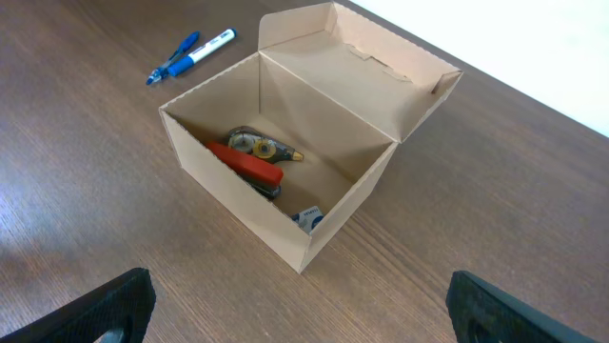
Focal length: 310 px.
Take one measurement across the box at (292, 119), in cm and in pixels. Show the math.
Physical span ≈ 29.3 cm
Opposite edges: (220, 201), (377, 24)
Apparent span = √((377 - 220)² + (201 - 24)²) = 237 px
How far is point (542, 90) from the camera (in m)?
0.51
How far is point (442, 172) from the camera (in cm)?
40.9
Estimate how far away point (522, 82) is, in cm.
52.0
